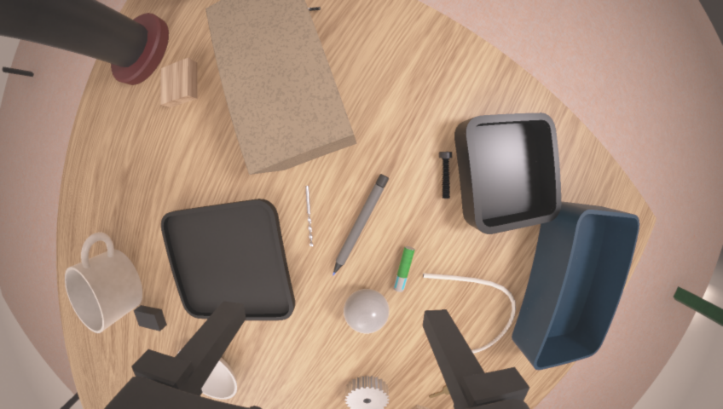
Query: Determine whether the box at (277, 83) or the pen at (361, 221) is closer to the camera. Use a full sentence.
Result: When the box at (277, 83) and the pen at (361, 221) are compared by distance to the camera, the closer is the box.
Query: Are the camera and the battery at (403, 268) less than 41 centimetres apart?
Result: Yes.
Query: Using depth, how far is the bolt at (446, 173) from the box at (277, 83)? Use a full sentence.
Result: From the bolt at (446, 173) to the box at (277, 83) it is 15.9 centimetres.
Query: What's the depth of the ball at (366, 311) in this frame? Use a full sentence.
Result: The camera is separated from the ball at (366, 311) by 22.5 centimetres.
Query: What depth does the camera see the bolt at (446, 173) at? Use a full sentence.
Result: Along the camera's viewing axis, the bolt at (446, 173) is 23.8 centimetres out.
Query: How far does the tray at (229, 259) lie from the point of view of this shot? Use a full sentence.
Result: Relative to the camera, the tray at (229, 259) sits at a depth of 25.7 centimetres.
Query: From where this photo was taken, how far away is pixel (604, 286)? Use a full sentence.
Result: From where the picture was taken, pixel (604, 286) is about 23.8 centimetres away.
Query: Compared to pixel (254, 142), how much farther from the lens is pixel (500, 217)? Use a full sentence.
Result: Pixel (500, 217) is farther from the camera than pixel (254, 142) by 8.4 centimetres.
